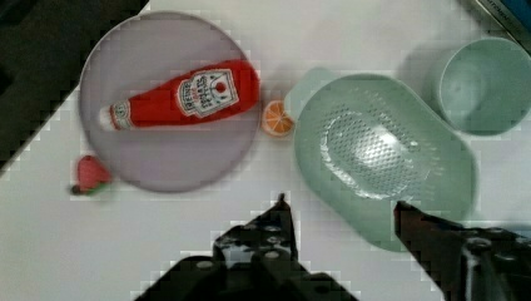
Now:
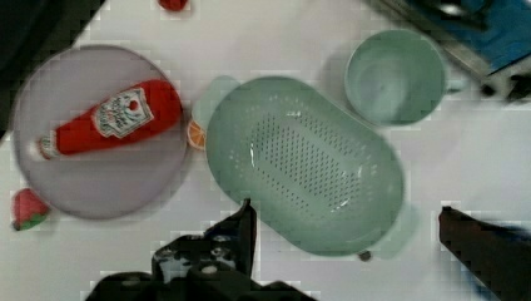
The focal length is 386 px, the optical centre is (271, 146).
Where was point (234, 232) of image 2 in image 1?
on the gripper
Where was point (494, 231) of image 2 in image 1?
on the gripper
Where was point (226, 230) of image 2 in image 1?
on the gripper
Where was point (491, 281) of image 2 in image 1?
on the gripper
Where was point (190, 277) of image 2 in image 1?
on the gripper
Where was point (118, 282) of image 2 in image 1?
on the gripper
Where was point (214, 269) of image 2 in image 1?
on the gripper
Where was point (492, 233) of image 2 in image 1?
on the gripper
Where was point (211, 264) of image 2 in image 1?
on the gripper
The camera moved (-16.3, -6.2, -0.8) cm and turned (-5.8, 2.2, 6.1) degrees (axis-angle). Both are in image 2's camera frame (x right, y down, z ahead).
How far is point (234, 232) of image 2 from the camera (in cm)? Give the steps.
Match in image 1: it moves with the camera, so can't triangulate
Depth ≈ 12.7 cm
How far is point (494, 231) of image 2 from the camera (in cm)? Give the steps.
Match in image 1: it moves with the camera, so can't triangulate
Depth ≈ 13.4 cm
